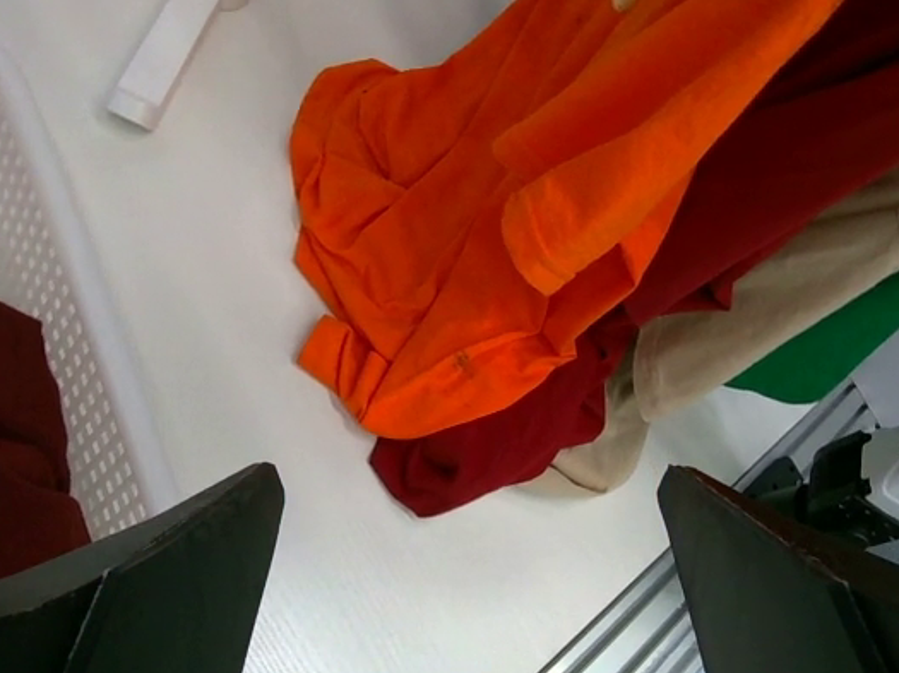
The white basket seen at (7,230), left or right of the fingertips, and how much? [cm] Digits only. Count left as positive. 25.1
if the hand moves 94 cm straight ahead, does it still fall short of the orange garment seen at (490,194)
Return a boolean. False
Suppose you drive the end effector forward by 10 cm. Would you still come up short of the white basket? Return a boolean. True
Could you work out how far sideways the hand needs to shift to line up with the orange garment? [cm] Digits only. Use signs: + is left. -0.7
